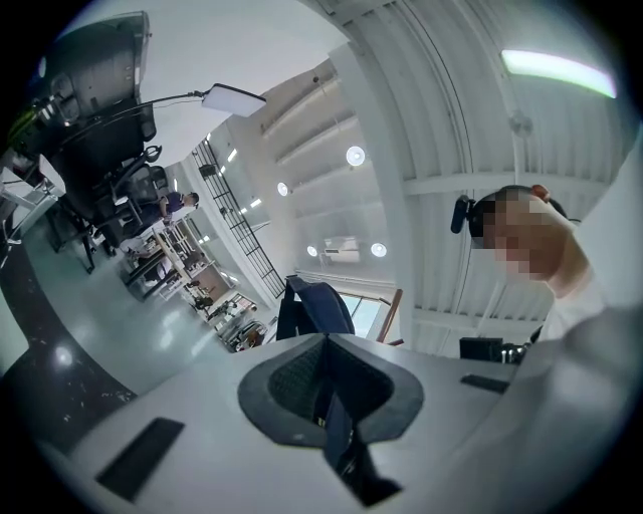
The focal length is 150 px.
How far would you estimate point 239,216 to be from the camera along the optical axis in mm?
5840

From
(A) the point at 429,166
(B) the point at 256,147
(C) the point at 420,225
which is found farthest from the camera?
(B) the point at 256,147

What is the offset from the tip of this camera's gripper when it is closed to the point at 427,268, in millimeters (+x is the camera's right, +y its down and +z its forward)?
(1342, 79, 1668)

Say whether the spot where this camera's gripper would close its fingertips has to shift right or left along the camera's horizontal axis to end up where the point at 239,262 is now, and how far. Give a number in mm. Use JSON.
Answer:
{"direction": "left", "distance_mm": 3450}

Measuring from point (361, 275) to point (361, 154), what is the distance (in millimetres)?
4175

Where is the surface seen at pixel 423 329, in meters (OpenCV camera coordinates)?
(1.876, 1.366, 2.440)

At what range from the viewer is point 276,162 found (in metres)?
6.02

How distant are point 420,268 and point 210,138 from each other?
8.63 metres

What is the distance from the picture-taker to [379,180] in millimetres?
1288

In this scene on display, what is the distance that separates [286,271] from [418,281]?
255.73 inches

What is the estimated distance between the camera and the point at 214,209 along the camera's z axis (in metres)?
4.71

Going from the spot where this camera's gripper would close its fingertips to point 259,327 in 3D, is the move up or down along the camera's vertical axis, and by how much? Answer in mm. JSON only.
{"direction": "down", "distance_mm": 2681}

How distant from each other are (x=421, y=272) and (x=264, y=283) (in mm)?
6137

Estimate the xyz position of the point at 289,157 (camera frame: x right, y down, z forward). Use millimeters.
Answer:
(-1489, -4282, 5585)

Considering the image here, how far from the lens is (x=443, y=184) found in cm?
103.4

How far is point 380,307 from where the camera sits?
472.8 centimetres

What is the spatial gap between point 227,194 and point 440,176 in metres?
6.96

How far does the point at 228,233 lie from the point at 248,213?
152.3 centimetres

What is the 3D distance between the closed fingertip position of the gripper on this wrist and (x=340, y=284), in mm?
6381

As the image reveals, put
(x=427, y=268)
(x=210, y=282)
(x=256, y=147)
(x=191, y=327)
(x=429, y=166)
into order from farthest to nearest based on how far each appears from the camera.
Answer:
(x=210, y=282) → (x=256, y=147) → (x=191, y=327) → (x=427, y=268) → (x=429, y=166)

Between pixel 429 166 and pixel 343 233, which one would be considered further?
pixel 343 233

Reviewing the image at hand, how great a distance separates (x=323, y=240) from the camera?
22.070 ft

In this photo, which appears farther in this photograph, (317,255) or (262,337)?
(317,255)

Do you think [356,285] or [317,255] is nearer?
[356,285]

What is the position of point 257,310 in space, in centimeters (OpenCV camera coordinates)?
(-317.4, 246.1, 656.1)

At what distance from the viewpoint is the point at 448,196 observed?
3.910 feet

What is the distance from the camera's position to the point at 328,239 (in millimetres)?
6295
